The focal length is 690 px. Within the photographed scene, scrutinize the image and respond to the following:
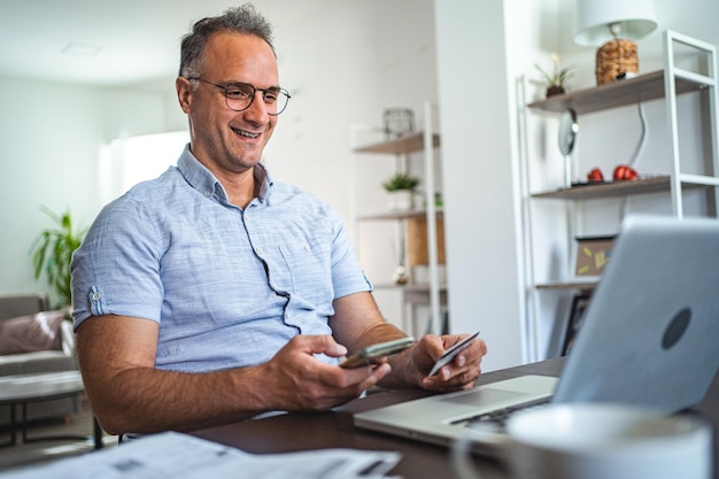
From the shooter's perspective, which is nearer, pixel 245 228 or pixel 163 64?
pixel 245 228

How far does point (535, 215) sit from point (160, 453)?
2634 mm

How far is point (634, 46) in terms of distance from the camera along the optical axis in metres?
2.75

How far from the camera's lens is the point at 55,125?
22.4 feet

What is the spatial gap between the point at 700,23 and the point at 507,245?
3.91ft

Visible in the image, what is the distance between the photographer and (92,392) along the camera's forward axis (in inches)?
42.5

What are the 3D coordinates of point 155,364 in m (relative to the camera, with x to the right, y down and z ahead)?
(-0.36, 0.22, 1.21)

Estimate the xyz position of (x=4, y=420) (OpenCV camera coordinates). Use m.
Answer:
(-2.13, 1.09, 4.12)

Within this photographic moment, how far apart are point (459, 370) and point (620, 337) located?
46 cm

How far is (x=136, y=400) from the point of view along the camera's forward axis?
1015 mm

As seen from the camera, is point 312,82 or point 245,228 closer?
point 245,228

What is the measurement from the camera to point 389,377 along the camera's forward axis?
119cm

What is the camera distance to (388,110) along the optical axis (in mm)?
3988

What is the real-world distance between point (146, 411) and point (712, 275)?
2.54 feet

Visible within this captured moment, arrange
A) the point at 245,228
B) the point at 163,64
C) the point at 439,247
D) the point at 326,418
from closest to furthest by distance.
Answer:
the point at 326,418 → the point at 245,228 → the point at 439,247 → the point at 163,64

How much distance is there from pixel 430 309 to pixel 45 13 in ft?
11.6

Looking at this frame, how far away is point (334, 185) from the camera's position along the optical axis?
498cm

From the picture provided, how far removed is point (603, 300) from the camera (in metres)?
0.52

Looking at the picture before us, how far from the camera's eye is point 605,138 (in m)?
3.10

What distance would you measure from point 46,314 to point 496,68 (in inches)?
147

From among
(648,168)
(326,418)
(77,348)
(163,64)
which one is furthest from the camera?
(163,64)

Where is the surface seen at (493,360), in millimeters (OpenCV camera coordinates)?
(598, 539, 3076)

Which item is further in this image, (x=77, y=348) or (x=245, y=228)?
(x=245, y=228)
